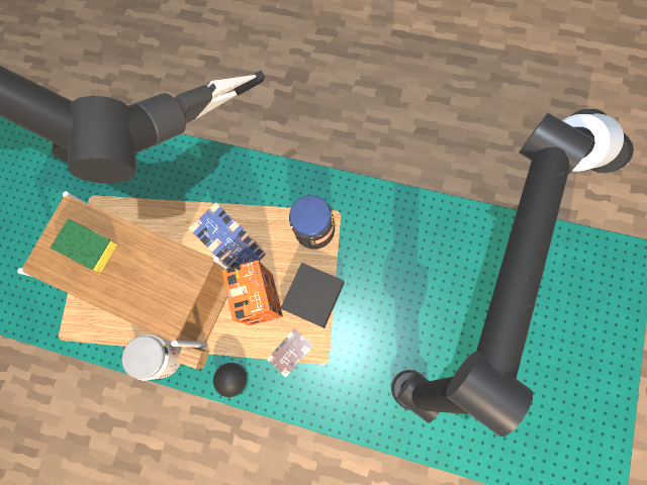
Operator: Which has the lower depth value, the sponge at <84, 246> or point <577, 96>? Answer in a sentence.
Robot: For the sponge at <84, 246> versus point <577, 96>, closer to the camera is the sponge at <84, 246>.
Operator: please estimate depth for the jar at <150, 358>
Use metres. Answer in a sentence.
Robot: The jar at <150, 358> lies at roughly 0.849 m from the camera.
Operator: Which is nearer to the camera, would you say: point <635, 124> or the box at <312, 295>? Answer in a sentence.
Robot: Out of point <635, 124> and the box at <312, 295>, closest to the camera is the box at <312, 295>.
